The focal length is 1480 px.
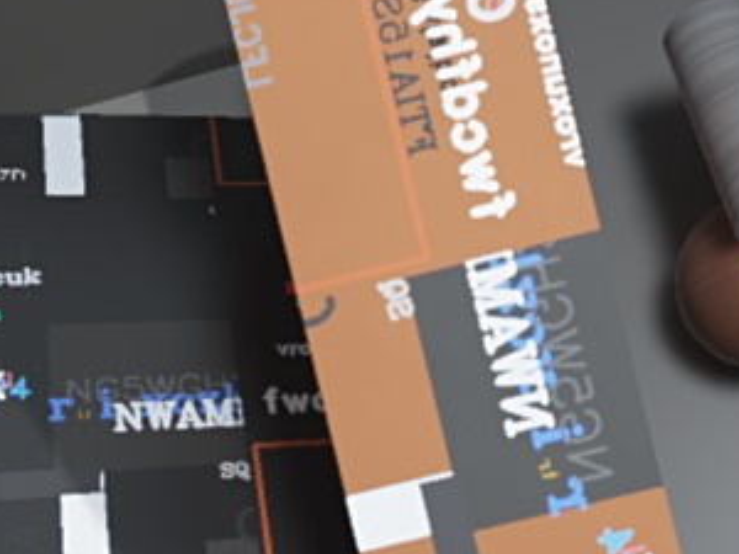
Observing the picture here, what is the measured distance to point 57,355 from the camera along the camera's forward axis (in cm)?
36.3

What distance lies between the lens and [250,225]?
397mm

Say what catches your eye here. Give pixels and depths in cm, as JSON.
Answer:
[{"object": "book", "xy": [75, 469], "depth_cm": 34.5}]

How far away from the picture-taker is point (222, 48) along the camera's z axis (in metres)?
0.546

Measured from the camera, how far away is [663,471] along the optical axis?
0.481 m

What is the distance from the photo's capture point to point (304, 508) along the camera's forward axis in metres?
0.348

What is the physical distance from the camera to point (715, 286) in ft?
1.471

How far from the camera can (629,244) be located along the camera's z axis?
0.510 m
